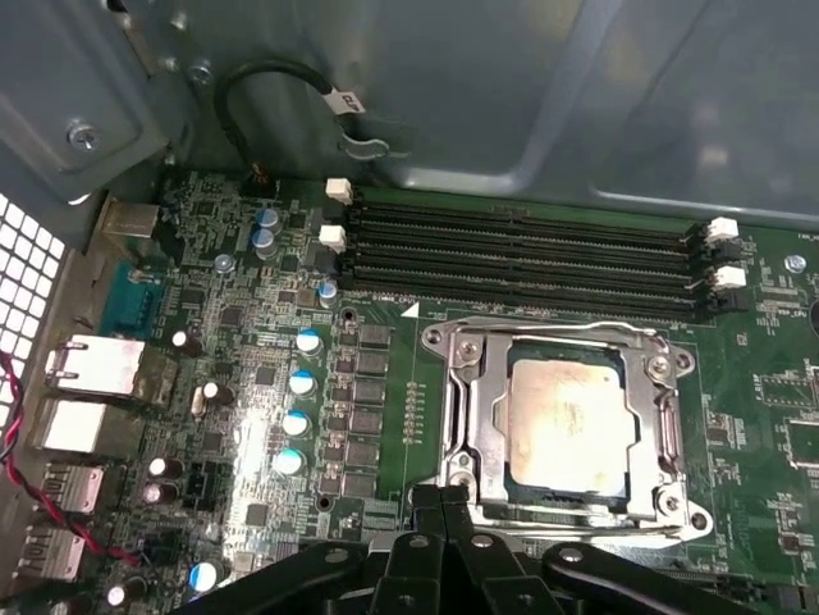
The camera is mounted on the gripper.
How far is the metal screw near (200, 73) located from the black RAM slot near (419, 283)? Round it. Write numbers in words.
Ten centimetres
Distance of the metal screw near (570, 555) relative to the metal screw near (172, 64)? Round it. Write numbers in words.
Seventeen centimetres
